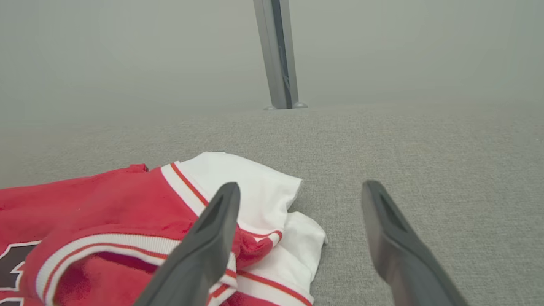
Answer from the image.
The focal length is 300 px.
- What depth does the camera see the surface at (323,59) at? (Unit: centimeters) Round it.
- Approximately 68 centimeters
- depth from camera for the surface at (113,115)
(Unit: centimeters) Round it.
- Approximately 82 centimeters
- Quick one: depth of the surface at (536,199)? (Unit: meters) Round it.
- Approximately 0.23 meters
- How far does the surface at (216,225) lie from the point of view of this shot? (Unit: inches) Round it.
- Approximately 3 inches
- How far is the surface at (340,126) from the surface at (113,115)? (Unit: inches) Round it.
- Approximately 26 inches
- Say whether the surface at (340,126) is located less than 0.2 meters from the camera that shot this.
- Nope
